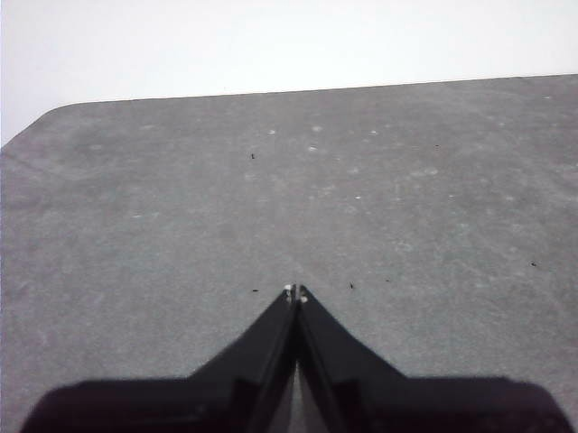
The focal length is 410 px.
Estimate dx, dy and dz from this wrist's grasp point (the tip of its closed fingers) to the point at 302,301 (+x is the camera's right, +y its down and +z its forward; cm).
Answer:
(0.2, -0.3, -1.5)

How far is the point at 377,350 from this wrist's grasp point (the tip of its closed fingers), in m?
0.152

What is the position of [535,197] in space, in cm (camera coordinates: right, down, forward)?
(24.1, -2.0, 41.5)

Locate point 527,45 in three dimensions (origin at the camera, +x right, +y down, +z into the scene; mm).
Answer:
(426, -315, 755)

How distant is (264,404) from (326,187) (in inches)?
14.80

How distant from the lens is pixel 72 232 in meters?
0.385

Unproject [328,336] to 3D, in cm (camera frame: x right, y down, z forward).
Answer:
(0.8, 2.8, 9.6)

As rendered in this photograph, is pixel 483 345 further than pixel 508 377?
Yes

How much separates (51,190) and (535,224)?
496 millimetres

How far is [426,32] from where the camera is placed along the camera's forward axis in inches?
28.59

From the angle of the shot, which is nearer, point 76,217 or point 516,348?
point 516,348

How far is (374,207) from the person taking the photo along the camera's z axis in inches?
16.02

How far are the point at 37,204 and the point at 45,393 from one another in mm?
255

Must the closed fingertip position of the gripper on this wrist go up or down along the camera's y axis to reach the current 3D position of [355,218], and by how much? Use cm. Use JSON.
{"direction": "up", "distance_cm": 2.5}

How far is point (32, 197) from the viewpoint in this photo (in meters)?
0.445

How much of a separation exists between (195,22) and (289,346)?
2.285 feet

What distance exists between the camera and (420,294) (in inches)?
11.96

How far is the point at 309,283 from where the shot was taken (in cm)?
31.7

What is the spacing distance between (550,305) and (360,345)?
26.0cm

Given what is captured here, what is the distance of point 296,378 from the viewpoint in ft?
0.772

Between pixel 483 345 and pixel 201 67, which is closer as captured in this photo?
pixel 483 345

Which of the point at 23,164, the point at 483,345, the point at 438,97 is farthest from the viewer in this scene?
the point at 438,97

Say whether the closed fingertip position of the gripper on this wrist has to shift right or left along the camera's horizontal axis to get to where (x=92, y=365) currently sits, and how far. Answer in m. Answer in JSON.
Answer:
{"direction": "left", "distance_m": 0.127}

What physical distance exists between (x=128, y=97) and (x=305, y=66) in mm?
322

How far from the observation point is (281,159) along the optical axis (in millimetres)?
511

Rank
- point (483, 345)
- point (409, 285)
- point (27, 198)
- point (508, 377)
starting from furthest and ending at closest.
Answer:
point (27, 198) → point (409, 285) → point (483, 345) → point (508, 377)

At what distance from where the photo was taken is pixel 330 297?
0.996ft
